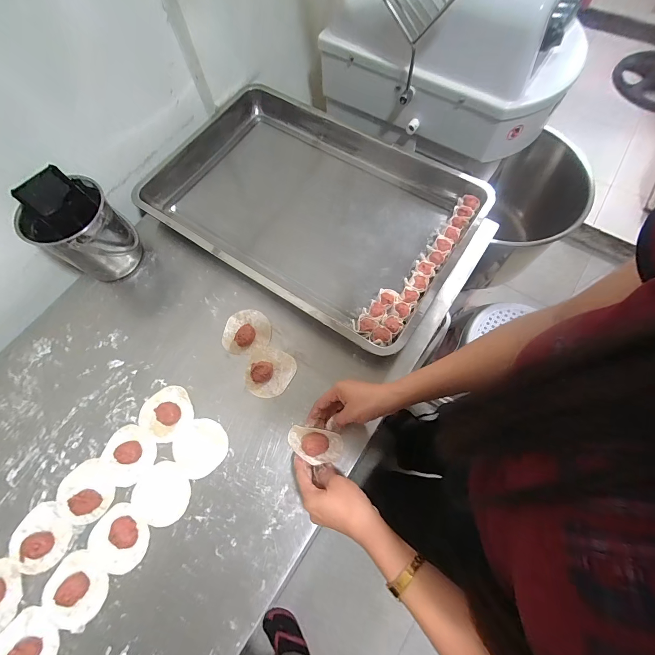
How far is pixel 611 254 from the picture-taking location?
55.54 inches

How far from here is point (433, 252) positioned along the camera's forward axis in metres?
0.56

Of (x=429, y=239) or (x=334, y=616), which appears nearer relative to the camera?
(x=429, y=239)

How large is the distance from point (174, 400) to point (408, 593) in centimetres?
40.8

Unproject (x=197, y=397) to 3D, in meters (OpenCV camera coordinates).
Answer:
(-0.209, 0.112, 0.513)

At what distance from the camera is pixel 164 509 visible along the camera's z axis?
458 mm

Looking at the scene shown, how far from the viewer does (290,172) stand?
2.432ft

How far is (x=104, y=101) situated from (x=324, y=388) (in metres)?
0.63

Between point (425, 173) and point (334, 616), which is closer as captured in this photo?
point (425, 173)

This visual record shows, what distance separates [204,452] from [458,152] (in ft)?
2.67

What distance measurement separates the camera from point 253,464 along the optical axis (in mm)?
477

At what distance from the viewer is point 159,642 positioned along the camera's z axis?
409 mm

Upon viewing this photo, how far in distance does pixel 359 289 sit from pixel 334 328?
4.68 inches

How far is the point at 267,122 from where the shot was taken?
73.1 centimetres

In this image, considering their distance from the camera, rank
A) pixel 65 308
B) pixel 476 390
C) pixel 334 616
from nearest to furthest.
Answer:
pixel 476 390
pixel 65 308
pixel 334 616

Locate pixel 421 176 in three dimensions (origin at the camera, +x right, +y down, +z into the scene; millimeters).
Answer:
(184, -296, 627)

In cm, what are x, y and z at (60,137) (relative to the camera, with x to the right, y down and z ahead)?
(-46.0, -32.7, 54.9)

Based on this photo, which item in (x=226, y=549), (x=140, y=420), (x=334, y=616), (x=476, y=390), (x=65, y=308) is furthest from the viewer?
(x=334, y=616)

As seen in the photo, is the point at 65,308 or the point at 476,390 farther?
the point at 65,308

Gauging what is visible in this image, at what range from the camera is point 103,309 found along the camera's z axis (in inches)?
22.79

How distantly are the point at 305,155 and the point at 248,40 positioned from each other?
257 millimetres

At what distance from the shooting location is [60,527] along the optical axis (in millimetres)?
455

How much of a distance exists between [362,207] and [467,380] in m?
0.41
